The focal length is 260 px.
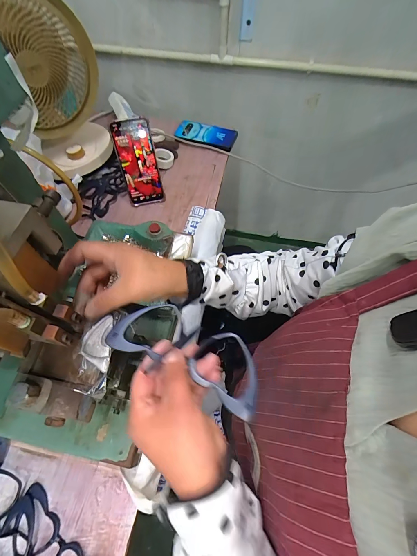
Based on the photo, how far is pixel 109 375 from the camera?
12.41 inches

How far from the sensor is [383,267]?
23.5 cm

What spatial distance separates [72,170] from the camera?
59.9 cm

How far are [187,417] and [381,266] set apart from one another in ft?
0.688

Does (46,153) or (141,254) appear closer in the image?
(141,254)

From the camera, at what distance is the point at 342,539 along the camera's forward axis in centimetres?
17.0

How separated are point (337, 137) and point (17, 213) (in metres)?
0.955

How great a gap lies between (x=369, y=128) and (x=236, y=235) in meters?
0.774

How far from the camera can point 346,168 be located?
90.1cm

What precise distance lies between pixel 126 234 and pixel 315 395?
15.68 inches

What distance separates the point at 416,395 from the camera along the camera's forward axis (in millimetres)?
178

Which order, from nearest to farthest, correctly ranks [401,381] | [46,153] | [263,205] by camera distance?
[401,381] → [46,153] → [263,205]

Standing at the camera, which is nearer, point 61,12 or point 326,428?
point 326,428

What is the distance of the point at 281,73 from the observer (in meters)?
0.789

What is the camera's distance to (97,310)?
0.871ft

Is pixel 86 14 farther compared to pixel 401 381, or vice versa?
pixel 86 14

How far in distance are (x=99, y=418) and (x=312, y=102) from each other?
102.0 centimetres

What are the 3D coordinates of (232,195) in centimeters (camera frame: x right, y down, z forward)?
(10.8, -36.4, 116.9)

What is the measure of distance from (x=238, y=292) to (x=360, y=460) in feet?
0.677

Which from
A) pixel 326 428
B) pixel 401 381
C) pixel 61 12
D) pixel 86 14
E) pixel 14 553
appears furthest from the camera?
pixel 86 14

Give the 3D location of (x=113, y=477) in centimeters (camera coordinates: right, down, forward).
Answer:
(-13.3, 28.0, 37.0)

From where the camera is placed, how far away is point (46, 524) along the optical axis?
1.138 ft

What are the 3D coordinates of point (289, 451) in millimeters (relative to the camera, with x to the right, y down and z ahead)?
(68, 146, 223)
